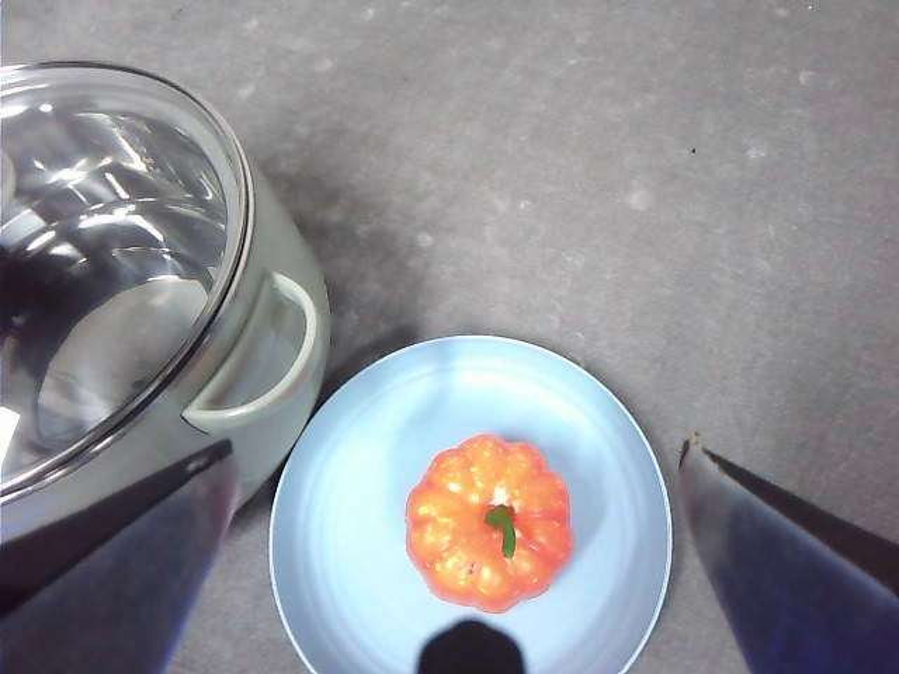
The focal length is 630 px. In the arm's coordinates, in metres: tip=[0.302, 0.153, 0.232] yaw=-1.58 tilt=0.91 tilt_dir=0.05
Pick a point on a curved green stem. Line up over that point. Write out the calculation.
Curved green stem: pixel (497, 518)
Spot straight below the gripper: (481, 589)
Offset right in the image ≈ 0.008 m
Offset up in the image ≈ 0.028 m
Image right, in the arm's axes = (cos(yaw), sin(yaw)) = (cos(-1.58), sin(-1.58)) = (-0.009, -1.000)
Image up, in the arm's axes = (-sin(yaw), cos(yaw)) = (1.000, -0.009)
Move = offset right × image right + offset up × image up = 0.008 × (-0.009, -1.000) + 0.028 × (1.000, -0.009) = (0.028, -0.008) m
Target = tip + move = (0.302, 0.153) + (0.028, -0.008) = (0.330, 0.145) m
Length of the move = √(0.028² + (-0.008)²) = 0.029 m
Already lined up (within 0.02 m)? 0.029 ≥ 0.02, so no
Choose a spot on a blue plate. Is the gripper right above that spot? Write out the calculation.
Blue plate: pixel (360, 614)
Spot straight below the gripper: (481, 589)
Offset right in the image ≈ -0.063 m
Offset up in the image ≈ -0.003 m
Image right, in the arm's axes = (cos(yaw), sin(yaw)) = (cos(-1.58), sin(-1.58)) = (-0.009, -1.000)
Image up, in the arm's axes = (-sin(yaw), cos(yaw)) = (1.000, -0.009)
Move = offset right × image right + offset up × image up = -0.063 × (-0.009, -1.000) + (-0.003) × (1.000, -0.009) = (-0.002, 0.063) m
Target = tip + move = (0.302, 0.153) + (-0.002, 0.063) = (0.300, 0.216) m
Length of the move = √((-0.002)² + 0.063²) = 0.063 m
Lined up (within 0.02 m)? 0.063 ≥ 0.02, so no
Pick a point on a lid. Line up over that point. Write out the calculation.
Lid: pixel (122, 223)
Spot straight below the gripper: (481, 589)
Offset right in the image ≈ -0.211 m
Offset up in the image ≈ 0.201 m
Image right, in the arm's axes = (cos(yaw), sin(yaw)) = (cos(-1.58), sin(-1.58)) = (-0.009, -1.000)
Image up, in the arm's axes = (-sin(yaw), cos(yaw)) = (1.000, -0.009)
Move = offset right × image right + offset up × image up = -0.211 × (-0.009, -1.000) + 0.201 × (1.000, -0.009) = (0.203, 0.209) m
Target = tip + move = (0.302, 0.153) + (0.203, 0.209) = (0.505, 0.362) m
Length of the move = √(0.203² + 0.209²) = 0.291 m
Already lined up (within 0.02 m)? 0.291 ≥ 0.02, so no
